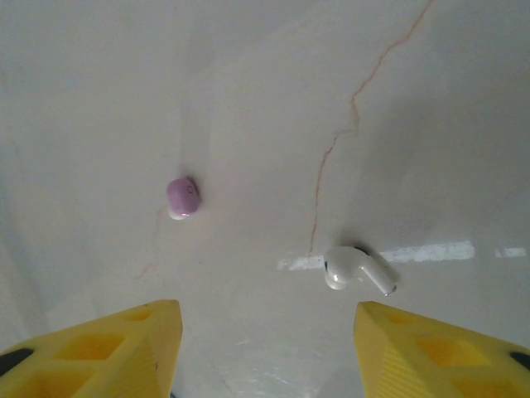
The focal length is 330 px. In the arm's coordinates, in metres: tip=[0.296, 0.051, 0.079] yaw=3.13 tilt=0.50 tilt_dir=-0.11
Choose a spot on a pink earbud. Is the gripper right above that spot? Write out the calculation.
Pink earbud: pixel (183, 197)
Where the gripper would land: (338, 221)
Offset right in the picture ≈ -0.082 m
Offset up in the picture ≈ -0.002 m
Picture right, in the arm's axes = (cos(yaw), sin(yaw)) = (cos(3.13), sin(3.13)) = (-1.000, 0.012)
Picture up, in the arm's axes = (-sin(yaw), cos(yaw)) = (-0.012, -1.000)
Move = offset right · picture right + offset up · picture up = -0.082 · (-1.000, 0.012) + (-0.002) · (-0.012, -1.000) = (0.082, 0.001) m
Goal = tip + move = (0.296, 0.051) + (0.082, 0.001) = (0.378, 0.052) m
Distance to move = √(0.082² + 0.001²) = 0.082 m
Lined up (within 0.02 m)? 0.082 ≥ 0.02, so no
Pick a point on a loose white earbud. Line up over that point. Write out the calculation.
Loose white earbud: pixel (356, 269)
Where the gripper would land: (338, 221)
Offset right in the picture ≈ 0.012 m
Offset up in the picture ≈ -0.019 m
Picture right, in the arm's axes = (cos(yaw), sin(yaw)) = (cos(3.13), sin(3.13)) = (-1.000, 0.012)
Picture up, in the arm's axes = (-sin(yaw), cos(yaw)) = (-0.012, -1.000)
Move = offset right · picture right + offset up · picture up = 0.012 · (-1.000, 0.012) + (-0.019) · (-0.012, -1.000) = (-0.012, 0.019) m
Goal = tip + move = (0.296, 0.051) + (-0.012, 0.019) = (0.284, 0.070) m
Distance to move = √((-0.012)² + 0.019²) = 0.022 m
Lined up before moving (within 0.02 m)? 0.022 ≥ 0.02, so no
